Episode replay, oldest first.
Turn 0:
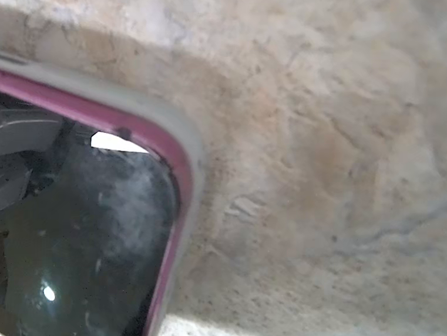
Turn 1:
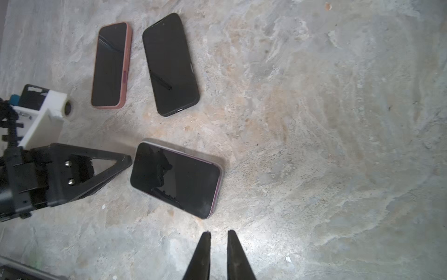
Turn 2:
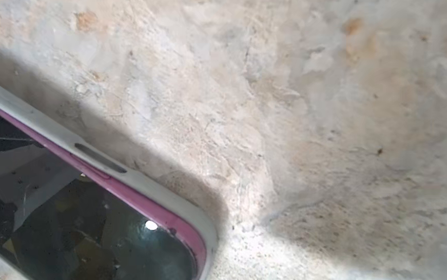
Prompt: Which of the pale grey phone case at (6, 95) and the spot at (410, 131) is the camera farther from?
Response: The pale grey phone case at (6, 95) is the more distant one.

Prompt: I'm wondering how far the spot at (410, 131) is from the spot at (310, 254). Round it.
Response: I'd say 5 cm.

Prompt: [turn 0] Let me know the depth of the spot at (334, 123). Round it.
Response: Estimated at 8 cm.

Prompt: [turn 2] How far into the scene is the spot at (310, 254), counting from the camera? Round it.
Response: Looks like 12 cm.

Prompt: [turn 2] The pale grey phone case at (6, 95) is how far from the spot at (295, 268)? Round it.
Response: It's about 12 cm.

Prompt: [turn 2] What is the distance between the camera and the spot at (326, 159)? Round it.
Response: Its depth is about 11 cm.

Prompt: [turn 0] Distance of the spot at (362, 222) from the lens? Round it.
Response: It's 9 cm away.

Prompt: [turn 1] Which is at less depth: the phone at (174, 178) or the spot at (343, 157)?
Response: I'd say the spot at (343, 157).

